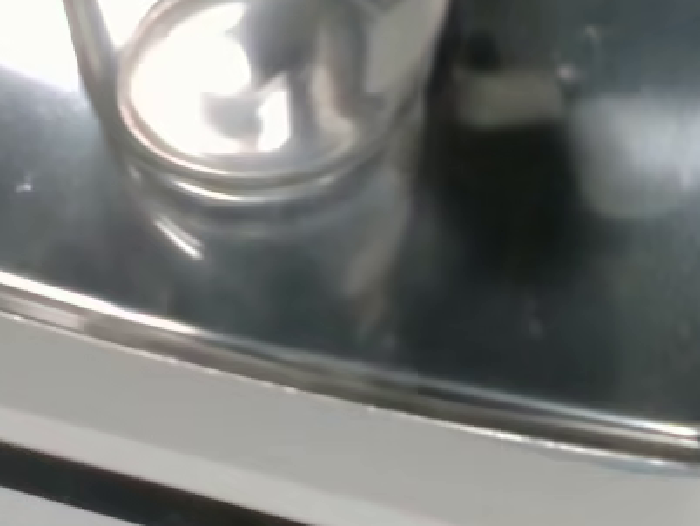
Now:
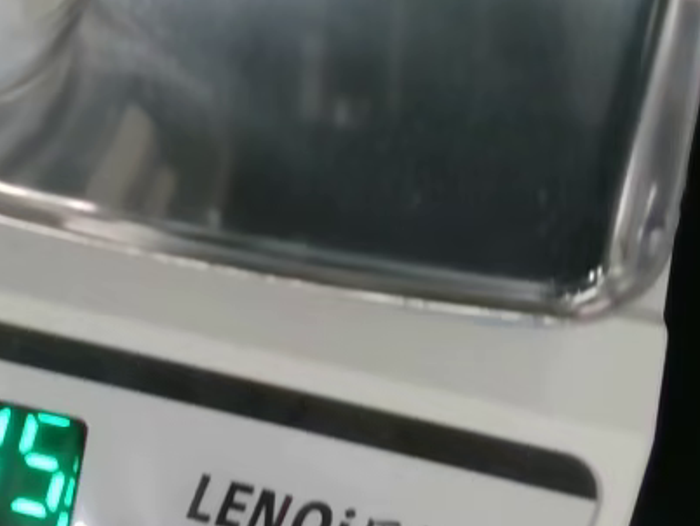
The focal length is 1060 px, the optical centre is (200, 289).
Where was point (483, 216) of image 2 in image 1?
[613, 350]
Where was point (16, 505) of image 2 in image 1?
out of view
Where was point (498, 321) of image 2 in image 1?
[630, 477]
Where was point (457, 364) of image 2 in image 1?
out of view
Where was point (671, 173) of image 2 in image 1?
out of view
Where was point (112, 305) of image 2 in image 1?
[182, 443]
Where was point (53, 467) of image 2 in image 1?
out of view
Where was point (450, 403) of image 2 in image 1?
out of view
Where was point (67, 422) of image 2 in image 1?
out of view
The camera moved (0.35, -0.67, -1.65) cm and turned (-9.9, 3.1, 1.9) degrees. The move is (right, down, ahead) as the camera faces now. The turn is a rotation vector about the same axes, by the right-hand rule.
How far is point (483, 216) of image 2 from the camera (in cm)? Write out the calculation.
Match in image 1: (613, 350)
Lens distortion: small
With the camera's turn undone = (613, 350) rotated by (9.9, -3.1, -1.9) degrees = (549, 154)
Shift in x = 549 − 483 = 66 px
Pixels from centre = 549 − 200 = 349 px
Depth = (focal length × move right − pixels from centre × move ahead) ÷ shift = (1060 × 0.35 − 349 × (-1.65)) ÷ 66 = (371 − (-575.85)) ÷ 66 = 946.85 ÷ 66 = 14.3 cm
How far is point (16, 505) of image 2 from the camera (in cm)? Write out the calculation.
Match in image 1: out of view, so can't triangulate
Depth ≈ 17.3 cm
